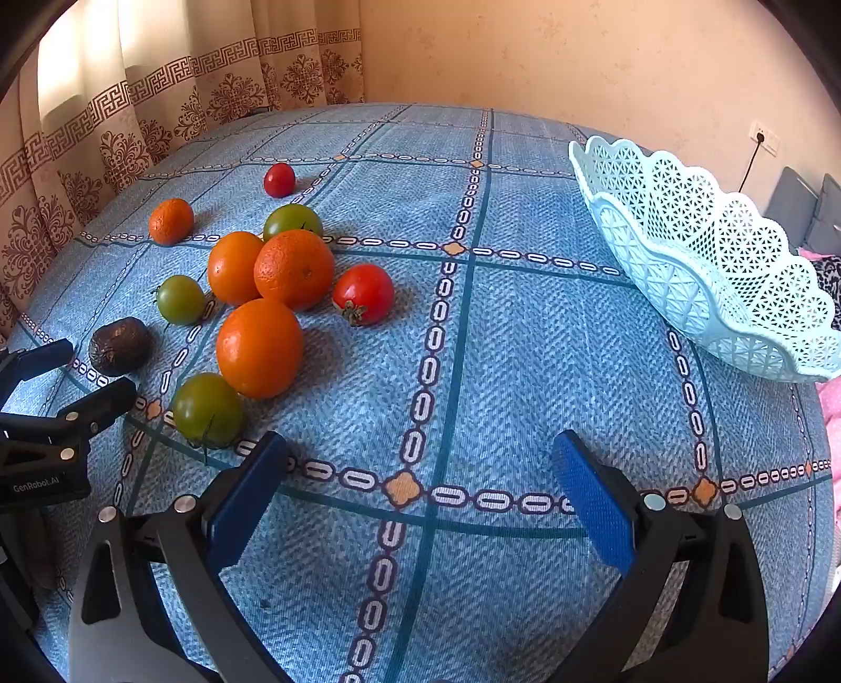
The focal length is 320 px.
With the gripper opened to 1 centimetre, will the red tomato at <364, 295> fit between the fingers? No.
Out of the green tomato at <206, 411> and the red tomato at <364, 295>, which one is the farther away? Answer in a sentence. Seen from the camera, of the green tomato at <206, 411> and the red tomato at <364, 295> the further one is the red tomato.
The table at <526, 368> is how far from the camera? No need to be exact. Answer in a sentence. The camera is separated from the table by 13 centimetres.
